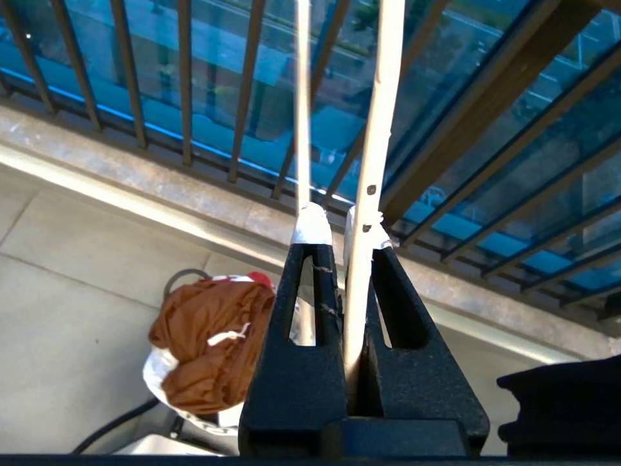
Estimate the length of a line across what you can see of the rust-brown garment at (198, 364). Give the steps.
Real span ≈ 28.6 cm
Edge pixels: (185, 410), (222, 281)
Span in the image = √((222 − 185)² + (410 − 281)²) = 134 px
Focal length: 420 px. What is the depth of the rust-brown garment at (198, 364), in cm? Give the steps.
Depth = focal length × real span / span in the image = 420 × 28.6 / 134 = 89.6 cm
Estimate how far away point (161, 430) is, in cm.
115.6
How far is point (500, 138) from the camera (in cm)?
79.3
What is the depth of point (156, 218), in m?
1.295
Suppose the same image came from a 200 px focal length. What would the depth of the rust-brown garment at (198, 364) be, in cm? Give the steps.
Depth = focal length × real span / span in the image = 200 × 28.6 / 134 = 42.7 cm
